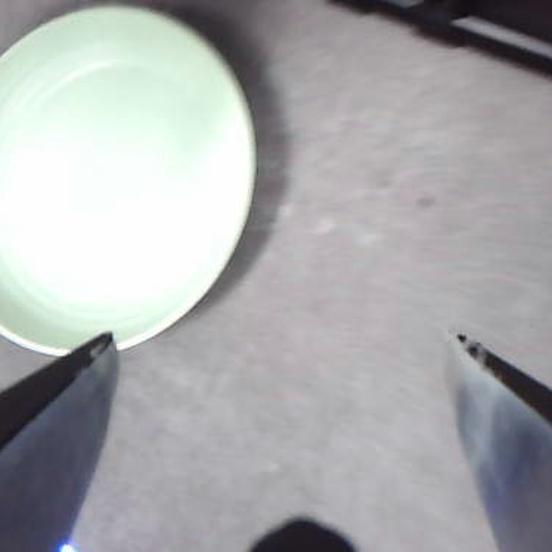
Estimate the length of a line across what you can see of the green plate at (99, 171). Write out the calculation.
Real size: about 20.0 cm
Edge pixels: (16, 343), (177, 21)
Size in the image = sqrt((177 - 16)^2 + (343 - 21)^2) = 360 px
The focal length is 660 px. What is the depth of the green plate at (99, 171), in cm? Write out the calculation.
Depth = focal length * real size / size in the image = 660 * 20.0 / 360 = 36.7 cm
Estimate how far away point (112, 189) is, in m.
0.395
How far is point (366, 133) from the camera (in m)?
0.357
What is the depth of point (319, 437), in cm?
33.7
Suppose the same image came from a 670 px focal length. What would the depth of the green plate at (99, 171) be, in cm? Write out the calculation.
Depth = focal length * real size / size in the image = 670 * 20.0 / 360 = 37.2 cm
